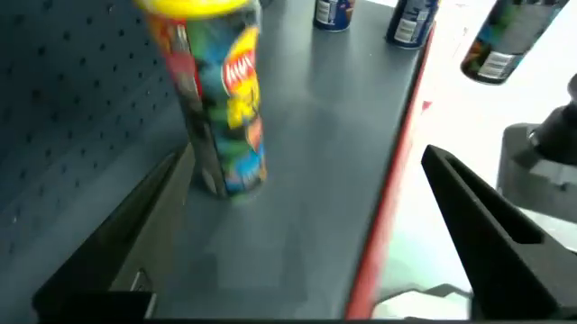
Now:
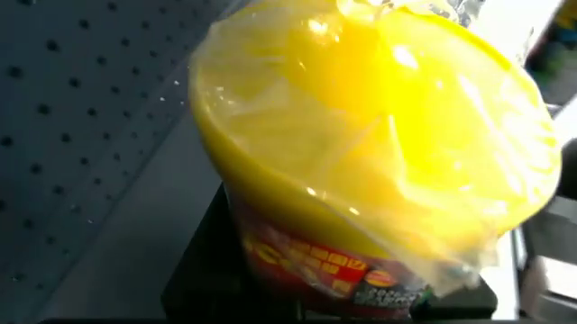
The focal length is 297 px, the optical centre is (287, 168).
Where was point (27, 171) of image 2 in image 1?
[112, 70]
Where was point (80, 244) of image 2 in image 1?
[137, 132]
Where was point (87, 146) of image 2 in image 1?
[145, 67]
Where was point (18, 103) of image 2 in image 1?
[111, 28]
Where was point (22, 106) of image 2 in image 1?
[113, 31]
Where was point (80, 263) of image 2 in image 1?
[136, 144]
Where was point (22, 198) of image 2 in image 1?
[108, 86]
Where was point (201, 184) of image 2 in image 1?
hidden
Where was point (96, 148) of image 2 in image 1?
[149, 70]
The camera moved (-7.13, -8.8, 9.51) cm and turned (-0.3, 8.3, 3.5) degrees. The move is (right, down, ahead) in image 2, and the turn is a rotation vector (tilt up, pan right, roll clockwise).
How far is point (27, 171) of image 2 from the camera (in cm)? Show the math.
Match in image 1: (112, 70)
Lens distortion: small
Without the rotation = (112, 70) rotated by (0.3, -8.3, -3.5) degrees = (41, 71)
Parallax in y = 71 - 171 = -100 px
Pixels from centre = 71 - 168 = -97 px
Depth = (focal length · move down - pixels from centre · move ahead) / parallax = (297 · (-8.8) - (-97) · 9.51) / (-100) = (-2613.6 - (-922.47)) / (-100) = -1691.13 / (-100) = 16.9 cm
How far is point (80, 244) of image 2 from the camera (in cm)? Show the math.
Match in image 1: (137, 132)
Lens distortion: small
Without the rotation = (137, 132) rotated by (0.3, -8.3, -3.5) degrees = (76, 139)
Parallax in y = 139 - 244 = -105 px
Pixels from centre = 139 - 168 = -29 px
Depth = (focal length · move down - pixels from centre · move ahead) / parallax = (297 · (-8.8) - (-29) · 9.51) / (-105) = (-2613.6 - (-275.79)) / (-105) = -2337.81 / (-105) = 22.3 cm
